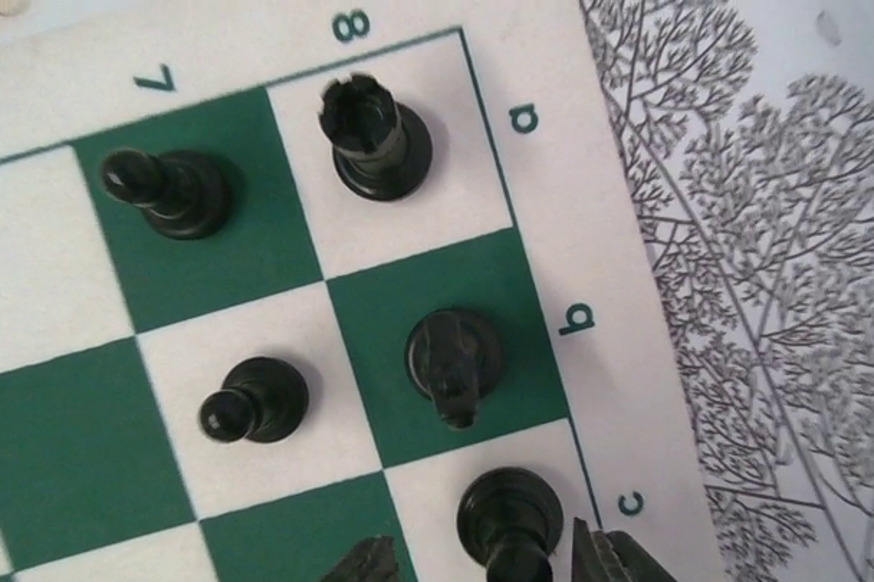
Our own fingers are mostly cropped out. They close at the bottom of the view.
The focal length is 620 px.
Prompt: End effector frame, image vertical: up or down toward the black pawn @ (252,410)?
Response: Up.

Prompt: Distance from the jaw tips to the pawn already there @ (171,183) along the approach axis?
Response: Approx. 0.027m.

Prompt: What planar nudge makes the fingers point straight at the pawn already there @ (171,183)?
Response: 0.053m to the left, 0.054m up.

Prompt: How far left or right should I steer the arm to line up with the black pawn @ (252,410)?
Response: 0.039m to the left.

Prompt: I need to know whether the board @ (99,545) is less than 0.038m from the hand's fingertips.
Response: Nope.

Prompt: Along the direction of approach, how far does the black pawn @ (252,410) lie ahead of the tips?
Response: Approx. 0.010m.

